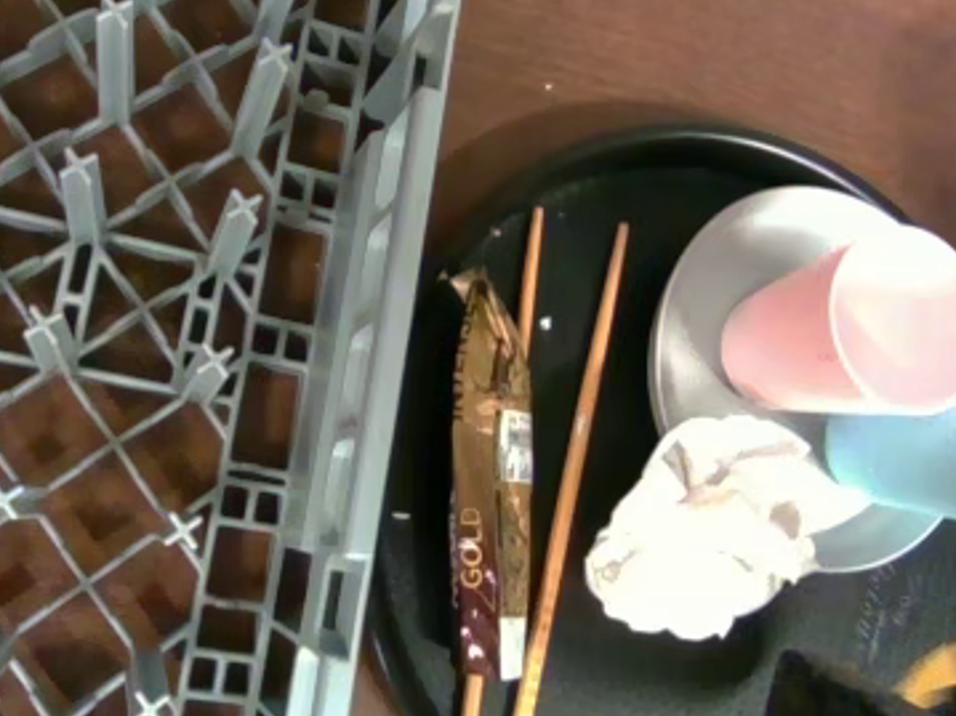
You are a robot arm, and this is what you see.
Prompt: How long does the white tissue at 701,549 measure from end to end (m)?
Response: At full length, the white tissue at 701,549 measures close to 0.105 m.

